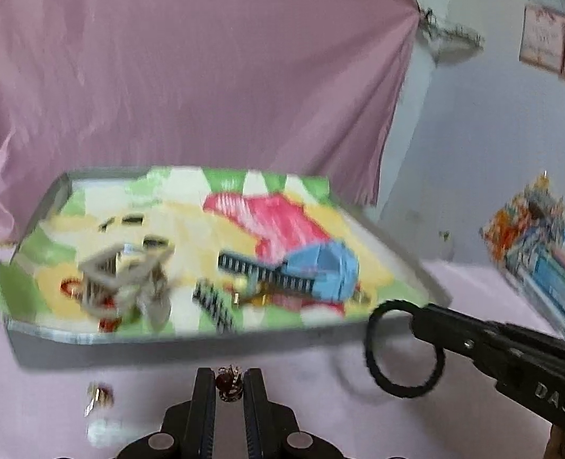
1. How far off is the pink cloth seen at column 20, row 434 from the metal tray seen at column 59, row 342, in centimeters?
I'd say 5.4 centimeters.
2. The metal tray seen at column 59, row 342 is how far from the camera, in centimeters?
I'd estimate 12.6 centimeters.
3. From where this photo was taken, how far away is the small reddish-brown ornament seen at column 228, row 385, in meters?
About 0.112 meters.
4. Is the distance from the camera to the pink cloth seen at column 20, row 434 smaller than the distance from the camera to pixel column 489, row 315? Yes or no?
Yes.
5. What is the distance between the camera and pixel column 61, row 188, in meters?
Close to 0.284 meters.
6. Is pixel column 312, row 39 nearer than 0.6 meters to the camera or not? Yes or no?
No.
